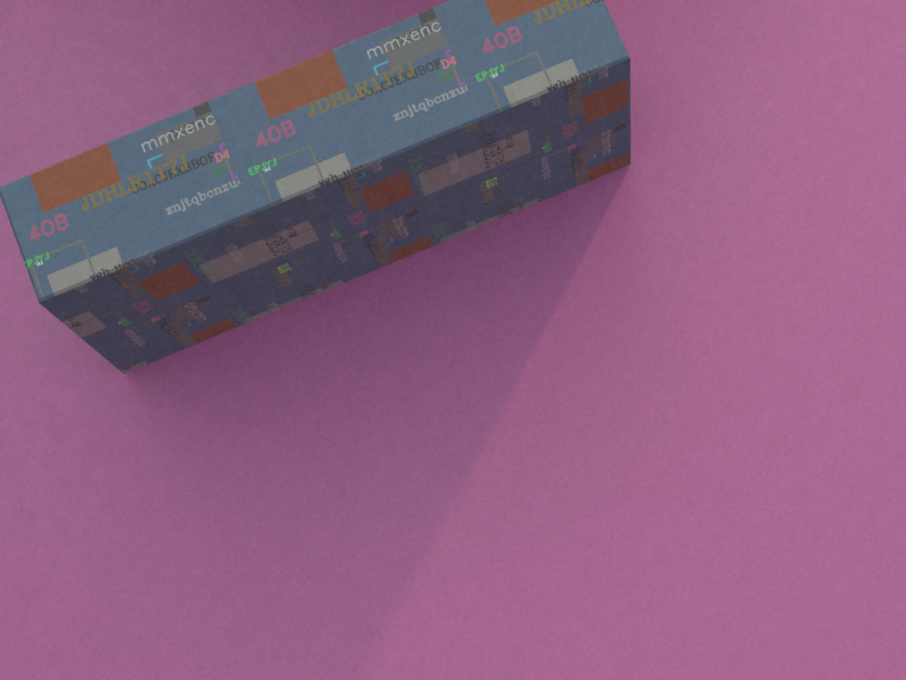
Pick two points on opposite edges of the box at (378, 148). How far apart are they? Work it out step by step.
Actual size ~ 17.8 cm
Edges: (35, 291), (624, 47)
Size in pixels = sqrt((624 - 35)**2 + (291 - 47)**2) = 638 px
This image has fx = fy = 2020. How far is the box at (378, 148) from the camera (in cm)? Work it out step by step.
Distance = focal length * actual size / size in pixels = 2020 * 17.8 / 638 = 56.4 cm
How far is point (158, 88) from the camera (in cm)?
67.8
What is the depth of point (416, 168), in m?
0.579
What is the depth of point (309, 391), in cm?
65.0
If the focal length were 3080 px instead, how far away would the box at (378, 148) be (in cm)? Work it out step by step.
Distance = focal length * actual size / size in pixels = 3080 * 17.8 / 638 = 85.9 cm
